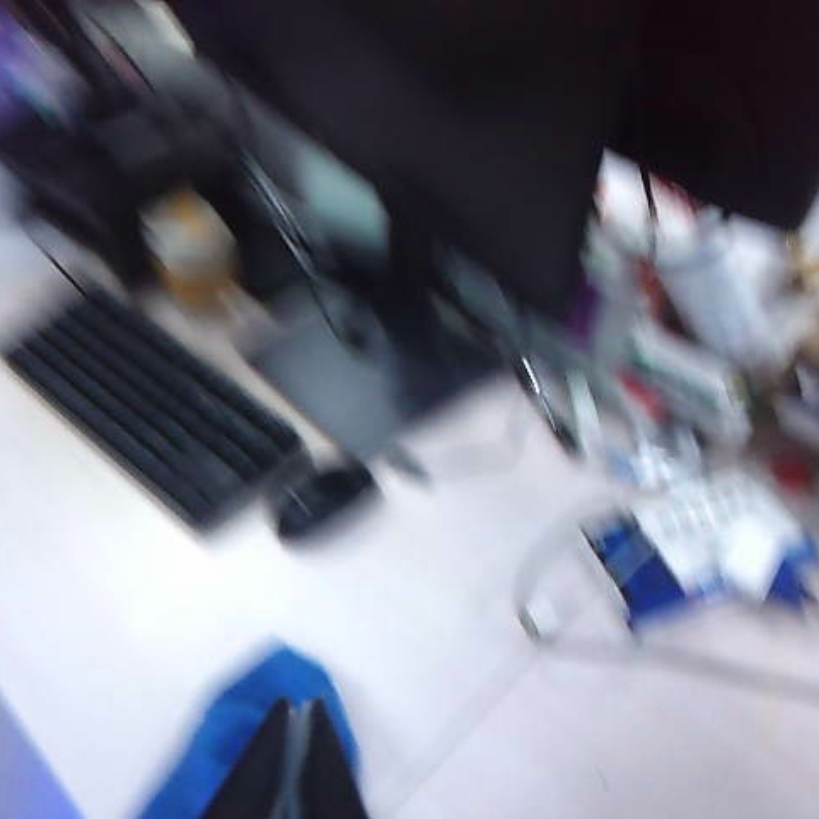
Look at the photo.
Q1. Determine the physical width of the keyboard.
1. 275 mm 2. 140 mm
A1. 2

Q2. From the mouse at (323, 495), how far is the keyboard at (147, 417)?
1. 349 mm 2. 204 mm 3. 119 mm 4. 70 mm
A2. 2

